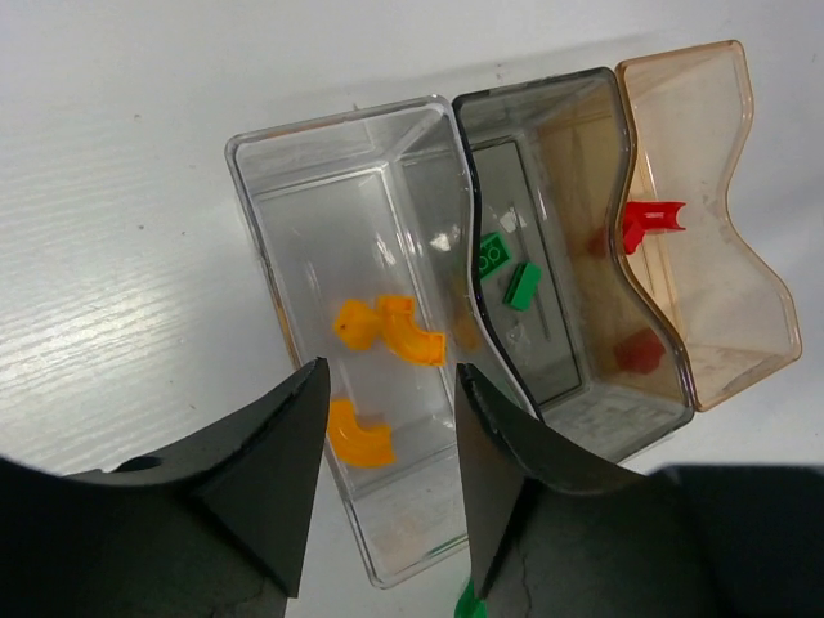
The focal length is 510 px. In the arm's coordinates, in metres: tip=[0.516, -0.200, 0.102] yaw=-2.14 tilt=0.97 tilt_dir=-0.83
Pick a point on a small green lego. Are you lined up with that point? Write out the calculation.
Small green lego: pixel (522, 289)
Where the gripper would land, going straight down: (330, 356)
Error right in the picture ≈ 0.097 m
Error up in the picture ≈ 0.035 m
Picture right, in the arm's axes = (cos(yaw), sin(yaw)) = (cos(-2.14), sin(-2.14)) = (-0.539, -0.842)
Picture up, in the arm's axes = (-sin(yaw), cos(yaw)) = (0.842, -0.539)
Move = error right * picture right + error up * picture up = 0.097 * (-0.539, -0.842) + 0.035 * (0.842, -0.539) = (-0.023, -0.101) m
Goal = tip + move = (0.516, -0.200) + (-0.023, -0.101) = (0.493, -0.301) m
Distance to move = sqrt((-0.023)^2 + (-0.101)^2) = 0.104 m
Lined up (within 0.02 m)? 0.104 >= 0.02, so no
